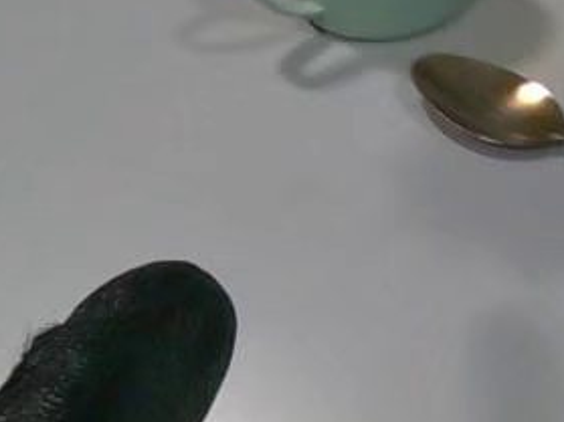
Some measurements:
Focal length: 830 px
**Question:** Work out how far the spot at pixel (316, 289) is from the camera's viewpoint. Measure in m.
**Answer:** about 0.263 m

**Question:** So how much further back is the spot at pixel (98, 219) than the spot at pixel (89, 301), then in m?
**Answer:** about 0.214 m

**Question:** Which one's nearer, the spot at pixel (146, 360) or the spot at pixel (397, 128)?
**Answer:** the spot at pixel (146, 360)

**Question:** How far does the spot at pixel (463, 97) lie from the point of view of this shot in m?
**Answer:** about 0.313 m

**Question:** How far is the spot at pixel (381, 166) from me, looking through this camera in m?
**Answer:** about 0.300 m

